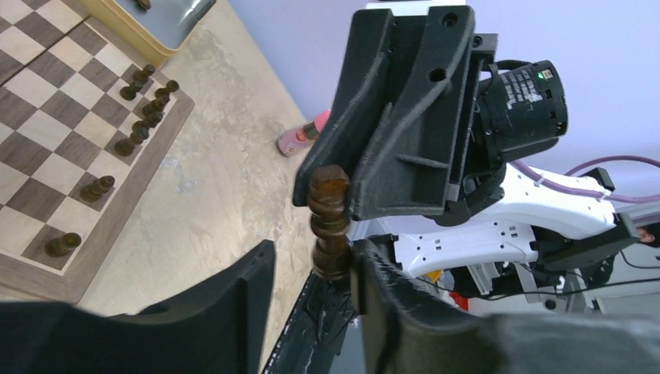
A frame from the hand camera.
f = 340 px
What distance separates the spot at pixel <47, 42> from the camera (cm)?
33.0 cm from the camera.
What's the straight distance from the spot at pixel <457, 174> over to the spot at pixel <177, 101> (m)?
Looks like 0.392 m.
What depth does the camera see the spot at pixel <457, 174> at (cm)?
I'd say 17.8 cm.
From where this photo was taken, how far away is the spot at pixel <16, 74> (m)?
Approximately 0.301 m.
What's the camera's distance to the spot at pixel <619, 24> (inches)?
Around 20.8 in.
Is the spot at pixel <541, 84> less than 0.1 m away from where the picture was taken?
No.
